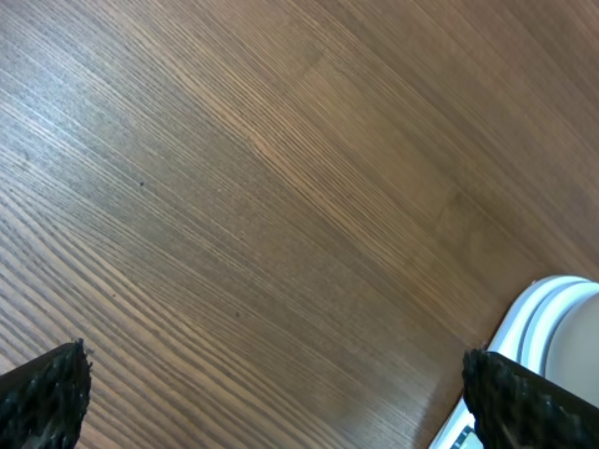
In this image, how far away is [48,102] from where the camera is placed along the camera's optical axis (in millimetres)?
249

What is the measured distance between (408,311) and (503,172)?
161mm

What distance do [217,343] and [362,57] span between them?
250mm

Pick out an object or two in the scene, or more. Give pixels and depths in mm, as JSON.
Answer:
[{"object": "table", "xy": [199, 187], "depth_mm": 279}]

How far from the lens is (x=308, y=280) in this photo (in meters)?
0.303

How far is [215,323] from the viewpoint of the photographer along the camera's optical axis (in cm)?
27.6

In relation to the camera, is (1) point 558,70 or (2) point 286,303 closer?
(2) point 286,303

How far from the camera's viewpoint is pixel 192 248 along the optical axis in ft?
0.901

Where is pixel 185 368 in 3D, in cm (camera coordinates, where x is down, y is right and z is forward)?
(9.6, -7.7, 26.7)

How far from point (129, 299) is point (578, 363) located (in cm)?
31.6

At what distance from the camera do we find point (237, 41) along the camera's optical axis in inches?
11.66

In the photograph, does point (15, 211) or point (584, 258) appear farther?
point (584, 258)

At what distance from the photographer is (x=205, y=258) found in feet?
0.909

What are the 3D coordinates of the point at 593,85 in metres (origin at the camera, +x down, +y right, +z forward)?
(-0.146, 0.307, 0.430)

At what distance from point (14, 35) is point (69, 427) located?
26.2 centimetres

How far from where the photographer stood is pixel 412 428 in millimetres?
325

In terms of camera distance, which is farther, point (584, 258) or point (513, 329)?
point (584, 258)

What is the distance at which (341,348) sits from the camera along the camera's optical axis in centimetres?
30.8
